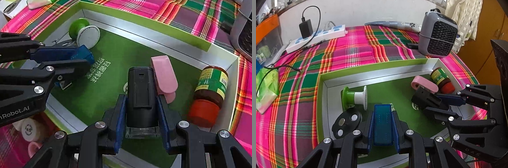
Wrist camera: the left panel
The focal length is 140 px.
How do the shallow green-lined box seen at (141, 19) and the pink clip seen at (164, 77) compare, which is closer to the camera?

The pink clip

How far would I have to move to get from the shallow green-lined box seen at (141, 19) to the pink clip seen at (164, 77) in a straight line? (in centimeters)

Around 7.9 cm

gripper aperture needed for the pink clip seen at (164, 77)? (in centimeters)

Around 1.9 cm

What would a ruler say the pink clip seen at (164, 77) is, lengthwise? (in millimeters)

Around 47 mm

